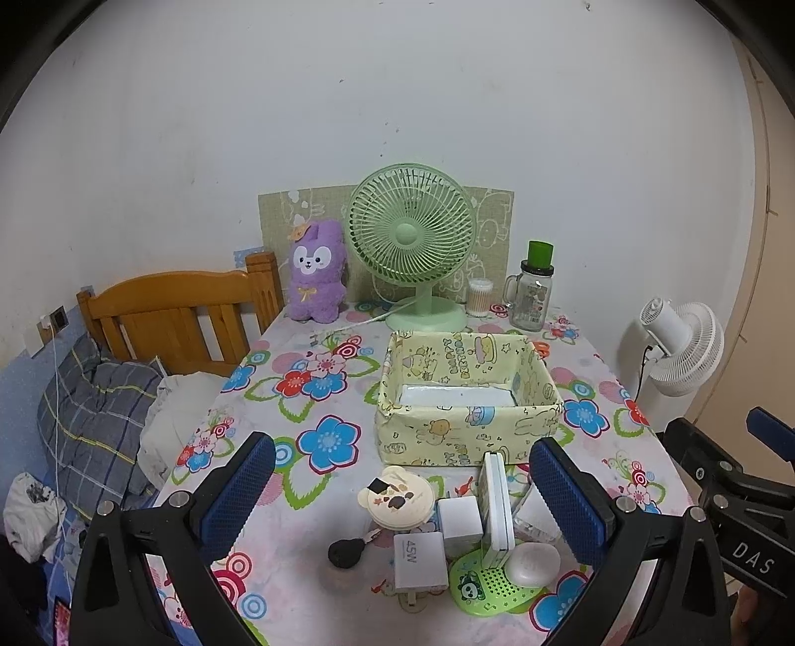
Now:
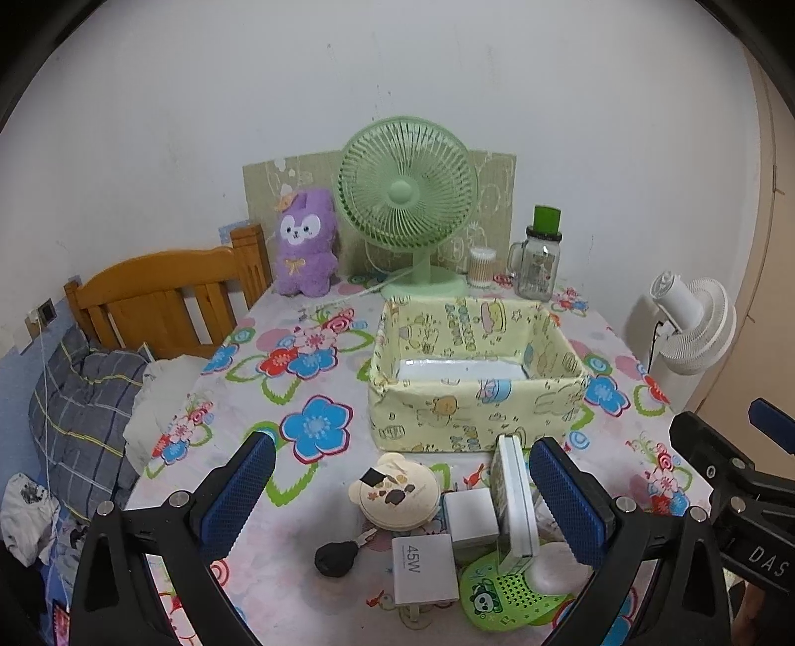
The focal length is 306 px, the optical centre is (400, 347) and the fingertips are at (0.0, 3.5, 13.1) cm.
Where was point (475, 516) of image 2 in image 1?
[464, 519]
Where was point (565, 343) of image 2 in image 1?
[546, 374]
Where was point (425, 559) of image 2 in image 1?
[421, 552]
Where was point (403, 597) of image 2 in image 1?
[402, 584]
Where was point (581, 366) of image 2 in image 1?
[558, 395]
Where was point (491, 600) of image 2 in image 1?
[475, 588]
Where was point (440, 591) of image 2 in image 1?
[433, 578]
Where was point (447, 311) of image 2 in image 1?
[445, 344]
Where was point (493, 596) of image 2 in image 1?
[477, 585]
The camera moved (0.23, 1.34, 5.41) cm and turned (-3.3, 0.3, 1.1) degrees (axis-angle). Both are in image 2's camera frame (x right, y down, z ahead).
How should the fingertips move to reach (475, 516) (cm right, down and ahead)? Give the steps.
Match in image 1: (464, 519)
Lens distortion: too large to triangulate
Depth ≈ 21.4 cm
Right of the camera ≈ 6.0 cm
Down from the camera ≈ 13.6 cm
From the fingertips = (right, down, depth) − fingertips = (6.0, 13.6, 21.4) − (0.0, 3.5, 13.1) = (6.0, 10.1, 8.3) cm
Between the fingers? no
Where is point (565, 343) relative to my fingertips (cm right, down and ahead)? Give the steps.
Match in image 1: (546, 374)
Lens distortion: too large to triangulate
Depth ≈ 27.9 cm
Right of the camera ≈ 16.7 cm
Down from the camera ≈ -0.4 cm
From the fingertips = (right, down, depth) − fingertips = (16.7, -0.4, 27.9) − (0.0, 3.5, 13.1) = (16.7, -3.9, 14.8) cm
Between the fingers? no
